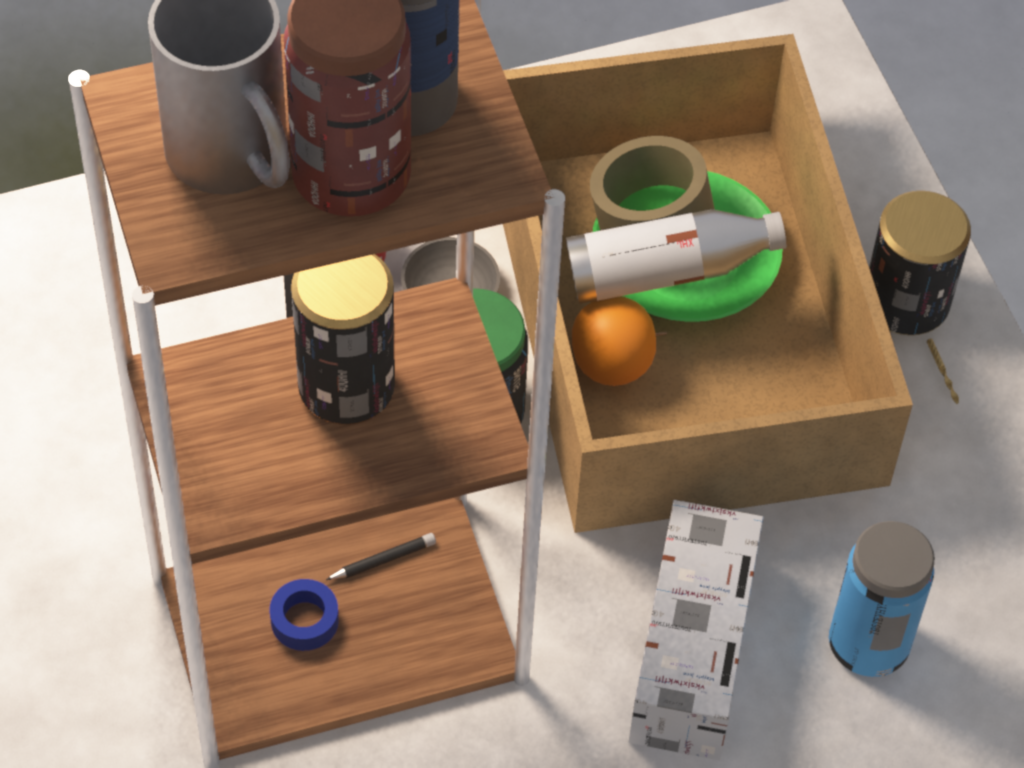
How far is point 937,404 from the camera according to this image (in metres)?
2.221

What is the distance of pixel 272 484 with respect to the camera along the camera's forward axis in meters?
1.798

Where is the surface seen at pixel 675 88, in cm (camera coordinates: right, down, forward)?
(13.9, -25.2, 229.6)

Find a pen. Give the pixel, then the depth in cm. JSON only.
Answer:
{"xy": [384, 557], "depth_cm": 210.0}

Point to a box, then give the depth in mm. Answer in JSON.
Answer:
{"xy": [696, 630], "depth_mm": 2019}

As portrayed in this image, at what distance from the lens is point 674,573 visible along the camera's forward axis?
6.712ft

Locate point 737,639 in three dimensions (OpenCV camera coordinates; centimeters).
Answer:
(16.9, 19.1, 201.6)

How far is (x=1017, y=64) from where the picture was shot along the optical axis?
3.412 m

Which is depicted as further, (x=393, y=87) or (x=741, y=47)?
(x=741, y=47)

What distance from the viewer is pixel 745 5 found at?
3.454 meters

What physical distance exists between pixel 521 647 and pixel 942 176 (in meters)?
1.466

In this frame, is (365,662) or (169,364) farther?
(365,662)

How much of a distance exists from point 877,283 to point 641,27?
126.7cm

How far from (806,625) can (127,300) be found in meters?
0.627

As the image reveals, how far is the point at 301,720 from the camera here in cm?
203.0

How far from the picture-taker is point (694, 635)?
2.017 meters

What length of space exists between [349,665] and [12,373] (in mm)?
394

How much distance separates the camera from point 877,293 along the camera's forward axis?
223.2cm

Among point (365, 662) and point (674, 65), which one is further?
point (674, 65)
